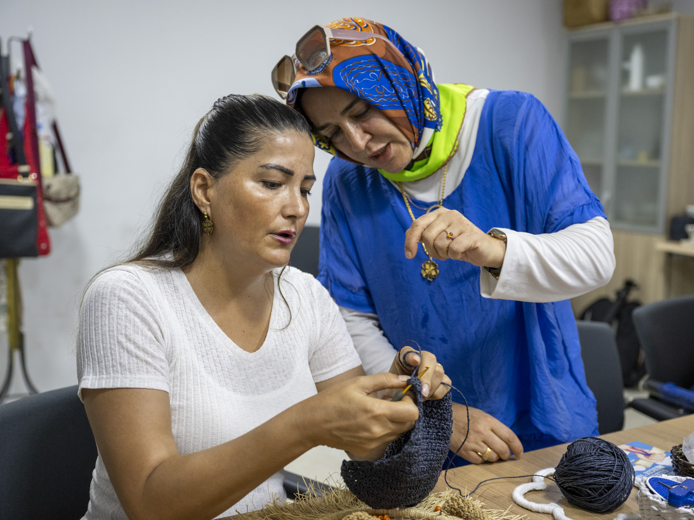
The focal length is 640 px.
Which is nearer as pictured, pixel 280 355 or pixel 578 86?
pixel 280 355

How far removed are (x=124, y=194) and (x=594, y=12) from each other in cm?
344

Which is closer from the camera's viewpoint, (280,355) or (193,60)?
(280,355)

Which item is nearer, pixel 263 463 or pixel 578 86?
pixel 263 463

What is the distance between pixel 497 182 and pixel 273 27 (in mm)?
2794

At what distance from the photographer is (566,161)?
131 centimetres

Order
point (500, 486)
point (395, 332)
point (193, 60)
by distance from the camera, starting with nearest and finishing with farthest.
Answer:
point (500, 486) < point (395, 332) < point (193, 60)

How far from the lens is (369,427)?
83 cm

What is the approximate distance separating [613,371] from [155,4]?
9.64ft

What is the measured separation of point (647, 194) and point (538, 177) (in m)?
3.51

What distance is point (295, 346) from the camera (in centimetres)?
129

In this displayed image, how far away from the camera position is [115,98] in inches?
134

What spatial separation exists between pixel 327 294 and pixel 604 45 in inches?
160

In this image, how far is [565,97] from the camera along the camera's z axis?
16.2 ft

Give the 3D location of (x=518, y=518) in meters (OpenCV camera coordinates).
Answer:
(0.27, 0.41, 1.00)

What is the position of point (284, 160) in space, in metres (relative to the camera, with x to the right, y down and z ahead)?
(-0.11, -0.18, 1.16)

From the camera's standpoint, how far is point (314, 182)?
3.93ft

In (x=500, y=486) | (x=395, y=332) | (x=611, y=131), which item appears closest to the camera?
(x=500, y=486)

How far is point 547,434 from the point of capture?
1352 mm

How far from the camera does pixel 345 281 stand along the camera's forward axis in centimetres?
150

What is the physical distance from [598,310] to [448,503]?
3609mm

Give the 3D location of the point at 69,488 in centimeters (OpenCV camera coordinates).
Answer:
(-53, 44, 123)

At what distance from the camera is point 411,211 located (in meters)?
1.43
